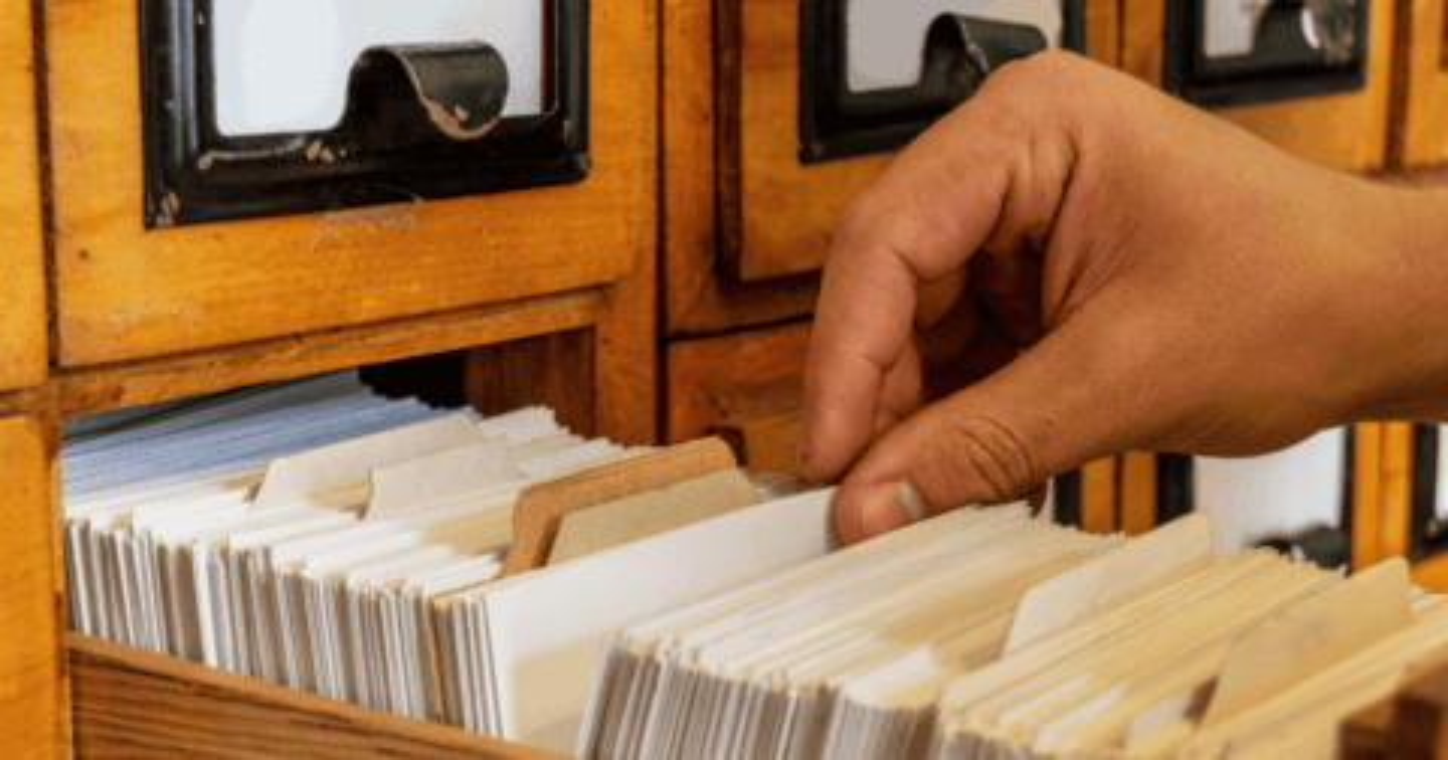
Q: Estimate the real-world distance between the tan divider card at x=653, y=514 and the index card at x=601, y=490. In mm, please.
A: 18
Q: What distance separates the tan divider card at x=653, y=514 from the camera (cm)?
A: 64.5
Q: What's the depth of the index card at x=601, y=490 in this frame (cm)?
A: 63.7
